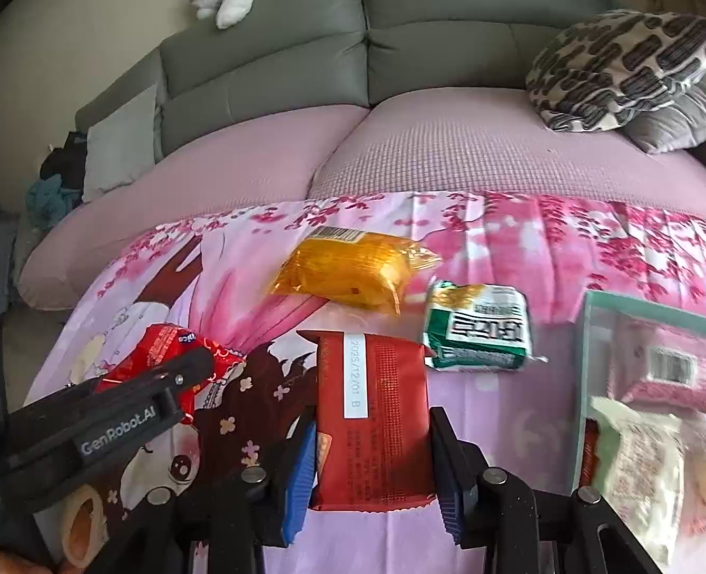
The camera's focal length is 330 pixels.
Let me know the depth of the yellow bag located at (354, 271). Tell me briefly. Answer: It's 0.214 m away.
Farther one, the surface at (573, 104) or the flat dark-red packet located at (372, 411)? Tell me briefly. Answer: The surface at (573, 104), I'd say.
Judging from the image, how far is the flat dark-red packet located at (372, 411) from the surface at (573, 104)? Tell me briefly. Answer: I'd say 0.521 m.
Between the green-and-white packet located at (478, 329) and the surface at (394, 490), what's closest to the camera? Tell me briefly. Answer: Going with the surface at (394, 490).
